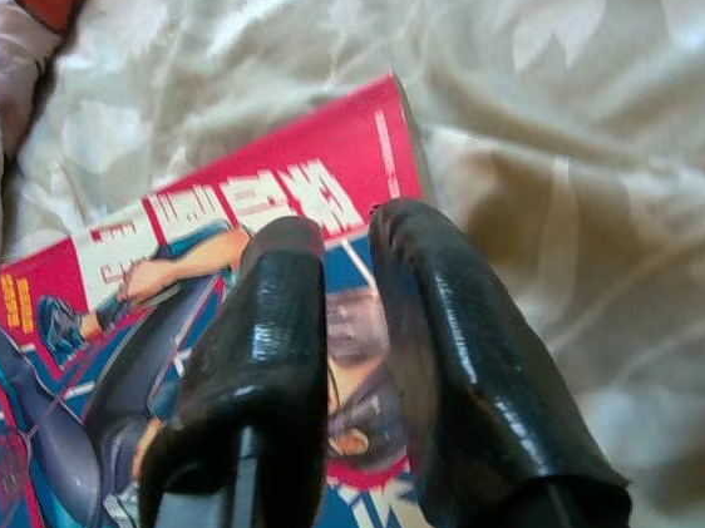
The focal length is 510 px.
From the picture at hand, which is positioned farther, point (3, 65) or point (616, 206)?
point (3, 65)

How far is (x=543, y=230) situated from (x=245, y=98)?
13.3 centimetres

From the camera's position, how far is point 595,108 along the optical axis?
132 millimetres

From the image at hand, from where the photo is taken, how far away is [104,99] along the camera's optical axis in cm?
26.1

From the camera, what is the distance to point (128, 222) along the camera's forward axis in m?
0.200

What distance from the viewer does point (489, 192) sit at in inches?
5.37

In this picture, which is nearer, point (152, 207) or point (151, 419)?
point (151, 419)

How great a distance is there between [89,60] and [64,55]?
3.1 centimetres

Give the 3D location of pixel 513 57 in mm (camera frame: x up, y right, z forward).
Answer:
(62, 48, 151)

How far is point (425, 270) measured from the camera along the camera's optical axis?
7.3cm

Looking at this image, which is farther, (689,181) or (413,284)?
(689,181)

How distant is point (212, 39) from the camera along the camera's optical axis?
232 millimetres

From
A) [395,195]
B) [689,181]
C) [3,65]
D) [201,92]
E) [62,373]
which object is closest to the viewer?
[689,181]

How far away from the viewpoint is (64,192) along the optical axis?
0.245 m

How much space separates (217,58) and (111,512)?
0.185 m

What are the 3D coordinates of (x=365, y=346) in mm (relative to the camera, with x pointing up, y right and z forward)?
(-22, 3, 131)

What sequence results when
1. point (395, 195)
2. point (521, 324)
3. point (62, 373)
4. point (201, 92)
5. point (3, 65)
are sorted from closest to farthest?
point (521, 324)
point (395, 195)
point (62, 373)
point (201, 92)
point (3, 65)

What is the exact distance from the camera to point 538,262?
0.412 feet

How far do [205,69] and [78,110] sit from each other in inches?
3.73

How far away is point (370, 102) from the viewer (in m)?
0.162

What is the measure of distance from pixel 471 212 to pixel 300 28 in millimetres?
120

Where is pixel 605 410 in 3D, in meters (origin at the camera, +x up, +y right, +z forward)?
(-0.033, 0.056, 0.110)

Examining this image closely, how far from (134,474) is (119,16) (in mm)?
259
